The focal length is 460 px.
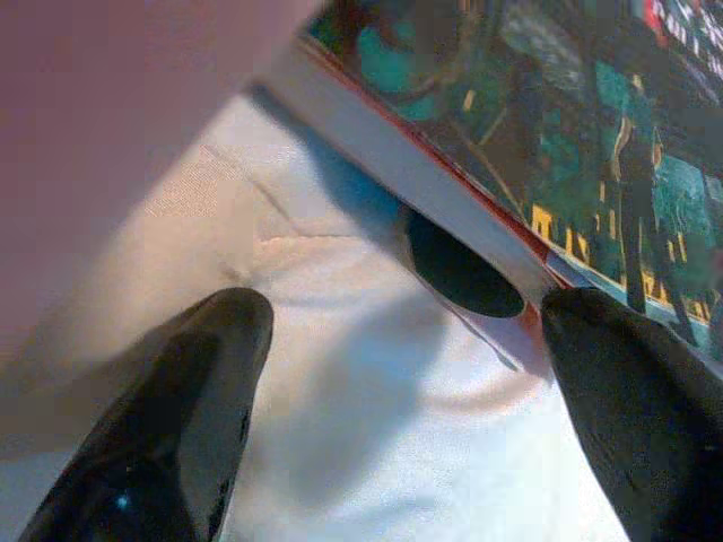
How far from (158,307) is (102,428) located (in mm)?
30

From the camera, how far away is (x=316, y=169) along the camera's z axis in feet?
0.329

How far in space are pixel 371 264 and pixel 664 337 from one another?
0.062 metres

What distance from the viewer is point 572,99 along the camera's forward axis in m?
0.112

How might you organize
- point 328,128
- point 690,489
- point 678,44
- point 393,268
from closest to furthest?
point 690,489 < point 328,128 < point 393,268 < point 678,44

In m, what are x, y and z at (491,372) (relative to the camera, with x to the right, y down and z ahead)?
(0.035, 0.028, 0.129)

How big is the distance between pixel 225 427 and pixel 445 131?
0.063 meters

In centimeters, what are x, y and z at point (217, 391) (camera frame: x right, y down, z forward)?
(-2.3, 1.8, 6.9)

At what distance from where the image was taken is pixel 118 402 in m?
0.064

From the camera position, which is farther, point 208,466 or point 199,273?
point 199,273

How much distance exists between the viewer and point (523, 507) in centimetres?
13.6

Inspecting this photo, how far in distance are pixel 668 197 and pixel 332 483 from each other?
0.404 feet

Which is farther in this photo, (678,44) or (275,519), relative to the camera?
(678,44)

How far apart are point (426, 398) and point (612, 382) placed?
0.053 meters

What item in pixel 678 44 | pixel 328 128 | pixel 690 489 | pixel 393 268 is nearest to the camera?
pixel 690 489

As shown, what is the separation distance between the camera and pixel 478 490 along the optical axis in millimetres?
127

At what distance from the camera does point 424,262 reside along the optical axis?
0.383 ft

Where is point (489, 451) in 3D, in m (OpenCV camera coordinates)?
(0.034, 0.051, 0.130)

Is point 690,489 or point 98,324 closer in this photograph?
point 690,489

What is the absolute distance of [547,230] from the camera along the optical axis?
0.309 ft

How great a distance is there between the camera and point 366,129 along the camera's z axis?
0.080m

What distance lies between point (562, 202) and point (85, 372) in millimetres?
100

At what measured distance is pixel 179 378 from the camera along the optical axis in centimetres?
6.5
